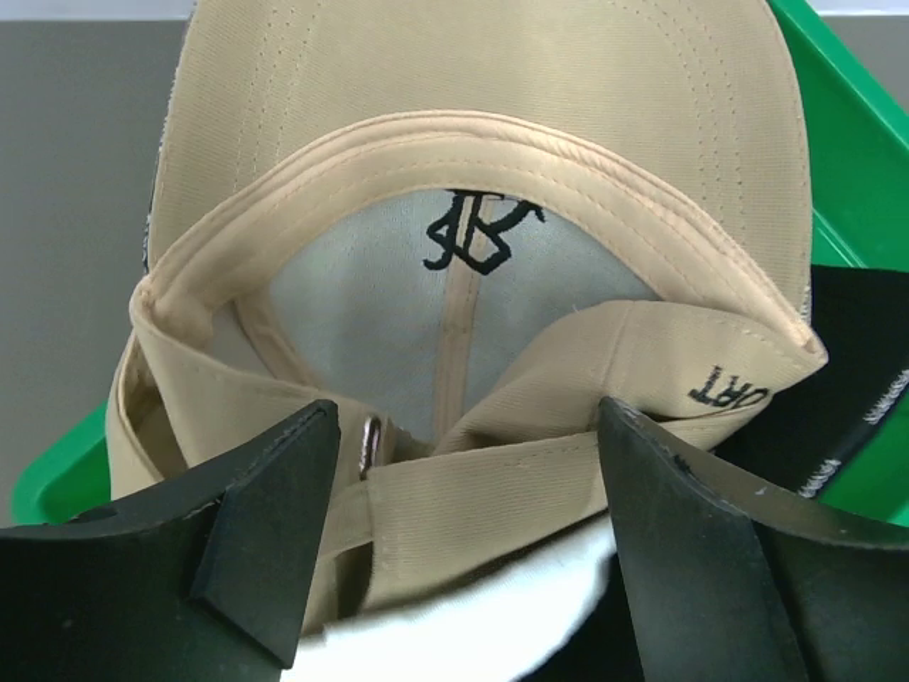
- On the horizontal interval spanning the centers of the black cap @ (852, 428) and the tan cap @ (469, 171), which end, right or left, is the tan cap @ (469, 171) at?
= left
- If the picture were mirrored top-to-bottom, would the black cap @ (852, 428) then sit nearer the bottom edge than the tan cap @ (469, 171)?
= no
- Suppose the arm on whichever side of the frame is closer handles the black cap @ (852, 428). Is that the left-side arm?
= no
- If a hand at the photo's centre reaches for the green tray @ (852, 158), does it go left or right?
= right
